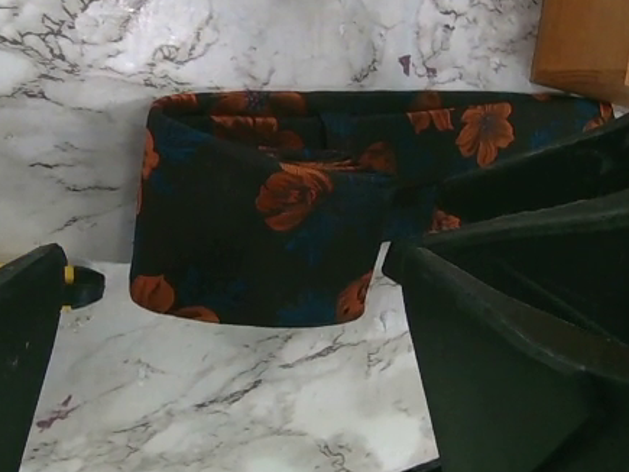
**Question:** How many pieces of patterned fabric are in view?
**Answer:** One.

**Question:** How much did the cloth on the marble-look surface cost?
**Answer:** The photo can't show that.

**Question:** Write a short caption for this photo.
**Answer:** Gripper over a folded dark floral cloth

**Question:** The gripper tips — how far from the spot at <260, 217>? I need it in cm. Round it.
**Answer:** 2

